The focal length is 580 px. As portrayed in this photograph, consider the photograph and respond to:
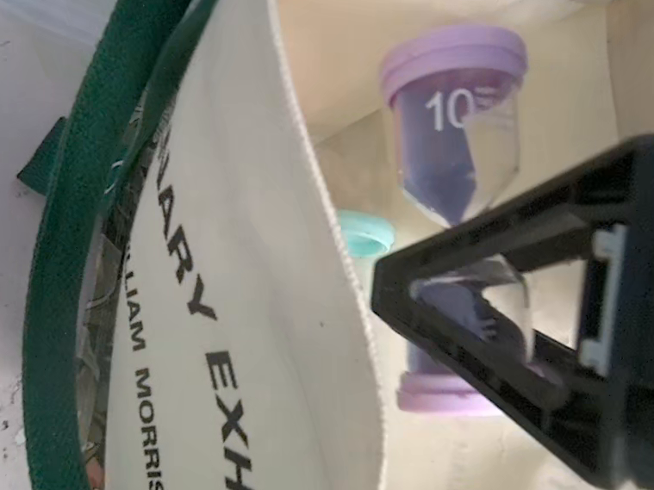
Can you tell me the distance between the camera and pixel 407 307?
0.533 ft

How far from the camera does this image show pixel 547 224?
135 millimetres

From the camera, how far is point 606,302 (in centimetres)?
12.2

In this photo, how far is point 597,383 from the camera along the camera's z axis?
0.419ft

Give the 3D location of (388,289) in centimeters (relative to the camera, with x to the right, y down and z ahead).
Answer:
(1.8, 1.3, 16.8)

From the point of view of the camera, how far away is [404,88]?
18.0 cm

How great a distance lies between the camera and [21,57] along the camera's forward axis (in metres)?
0.284

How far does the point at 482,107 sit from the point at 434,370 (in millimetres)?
75

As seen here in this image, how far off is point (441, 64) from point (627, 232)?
76mm

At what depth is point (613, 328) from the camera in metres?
0.121

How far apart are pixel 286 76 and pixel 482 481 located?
0.629 ft

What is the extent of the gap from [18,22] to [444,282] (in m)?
0.244

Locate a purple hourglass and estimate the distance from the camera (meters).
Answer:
[452, 108], 0.175 meters

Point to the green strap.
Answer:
[147, 126]

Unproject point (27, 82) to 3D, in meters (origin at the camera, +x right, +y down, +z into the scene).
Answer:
(-0.142, -0.071, 0.283)

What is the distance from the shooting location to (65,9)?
0.300 meters
